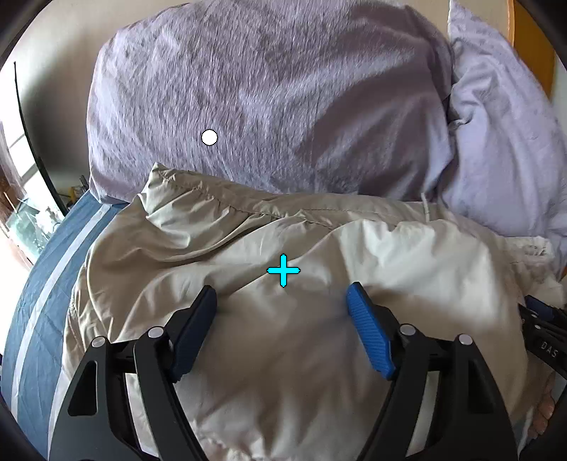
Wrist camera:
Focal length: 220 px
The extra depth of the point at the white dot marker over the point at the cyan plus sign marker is 9.4 centimetres.
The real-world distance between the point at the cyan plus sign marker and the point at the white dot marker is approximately 17.5 centimetres.
